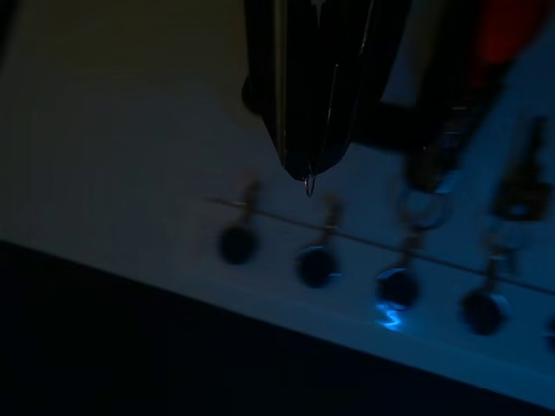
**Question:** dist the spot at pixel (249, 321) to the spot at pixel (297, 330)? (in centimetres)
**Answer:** around 2.5 centimetres

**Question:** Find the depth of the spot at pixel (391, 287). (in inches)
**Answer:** around 6.5 inches

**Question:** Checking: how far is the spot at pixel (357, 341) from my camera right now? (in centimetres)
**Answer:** around 16.9 centimetres

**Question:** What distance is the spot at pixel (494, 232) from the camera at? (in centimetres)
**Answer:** around 15.7 centimetres

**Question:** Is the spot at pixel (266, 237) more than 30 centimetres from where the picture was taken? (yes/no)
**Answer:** no

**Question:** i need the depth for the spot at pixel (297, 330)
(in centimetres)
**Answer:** around 17.3 centimetres

